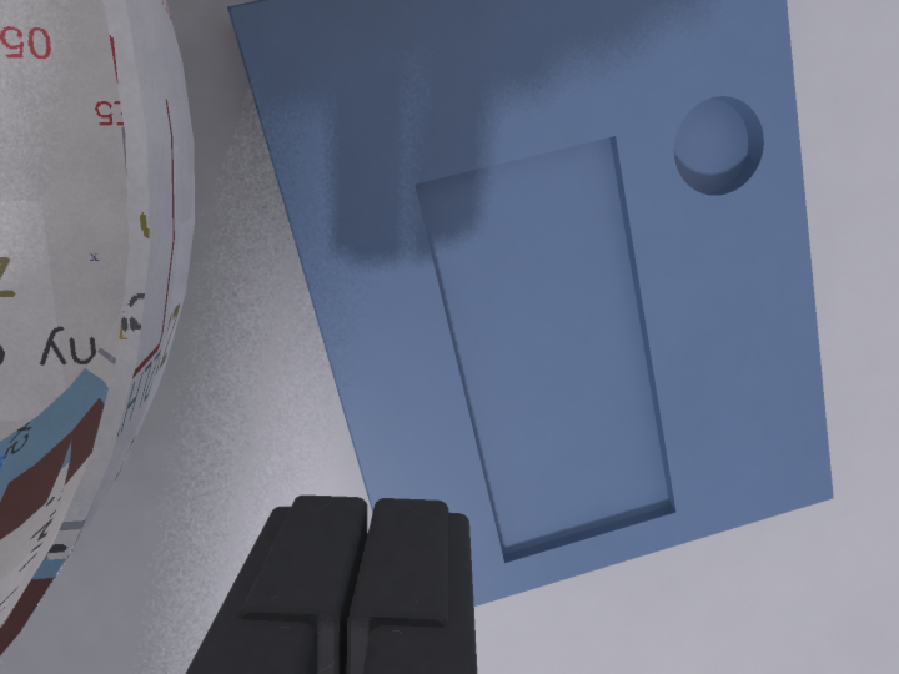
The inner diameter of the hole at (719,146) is 0.9 inches.
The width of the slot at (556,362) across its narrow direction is 1.8 inches.
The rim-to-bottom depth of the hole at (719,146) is 0.3 inches.
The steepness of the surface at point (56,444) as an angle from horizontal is 69°.
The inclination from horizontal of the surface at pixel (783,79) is 0°.
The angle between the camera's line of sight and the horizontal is 74°.
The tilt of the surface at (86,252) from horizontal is 0°.
